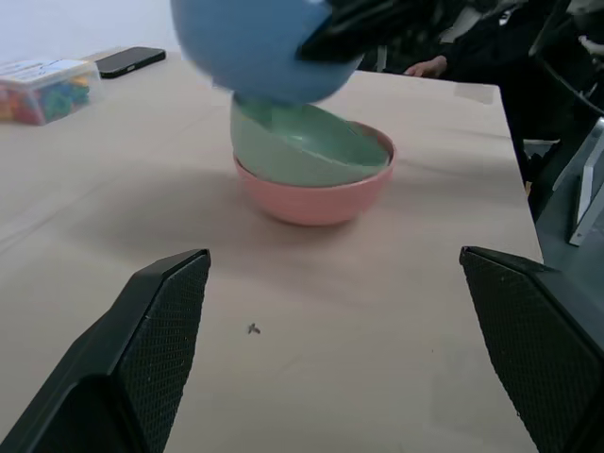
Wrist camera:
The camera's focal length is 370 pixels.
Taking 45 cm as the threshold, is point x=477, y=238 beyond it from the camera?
No
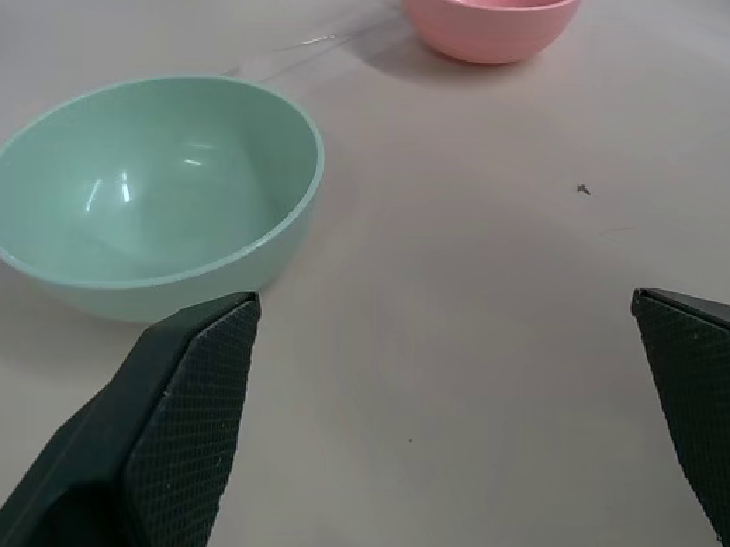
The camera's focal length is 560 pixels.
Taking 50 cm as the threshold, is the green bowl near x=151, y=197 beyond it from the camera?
No
